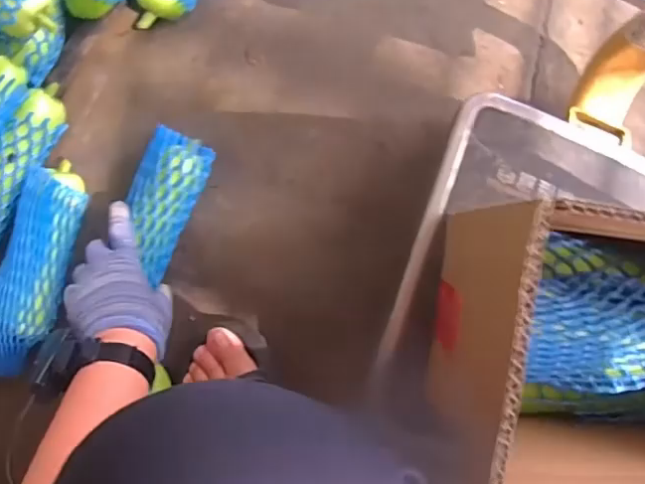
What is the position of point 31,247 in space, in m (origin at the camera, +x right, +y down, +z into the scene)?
(-0.290, -0.004, 0.561)

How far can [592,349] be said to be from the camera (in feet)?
1.287

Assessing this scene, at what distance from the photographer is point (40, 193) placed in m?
0.561

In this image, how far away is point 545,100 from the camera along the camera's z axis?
62.7cm

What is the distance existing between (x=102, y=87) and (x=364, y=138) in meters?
0.292

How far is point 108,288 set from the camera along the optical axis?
52.4 centimetres

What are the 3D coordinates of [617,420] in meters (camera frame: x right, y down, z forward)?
(0.249, 0.144, 0.454)

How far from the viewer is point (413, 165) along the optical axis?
0.619 metres

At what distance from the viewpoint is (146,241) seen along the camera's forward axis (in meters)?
0.578

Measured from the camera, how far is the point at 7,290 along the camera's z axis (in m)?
0.561

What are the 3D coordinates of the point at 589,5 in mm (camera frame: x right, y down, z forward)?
(297, -287, 623)

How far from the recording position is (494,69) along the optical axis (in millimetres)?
621

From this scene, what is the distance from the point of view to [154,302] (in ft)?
1.780
